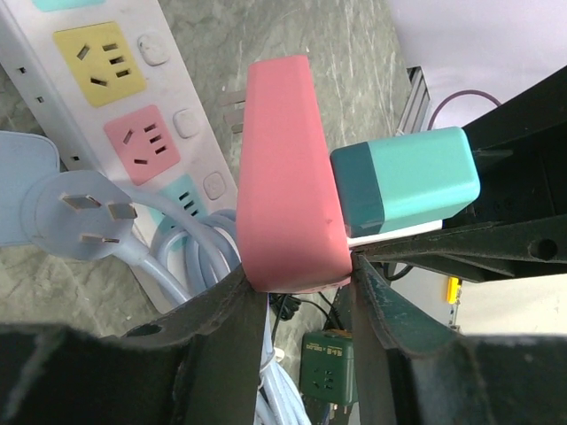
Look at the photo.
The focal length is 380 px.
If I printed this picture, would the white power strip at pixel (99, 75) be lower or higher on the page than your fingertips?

higher

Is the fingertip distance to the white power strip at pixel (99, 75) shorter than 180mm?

yes

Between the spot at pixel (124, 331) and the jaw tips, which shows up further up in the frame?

the jaw tips

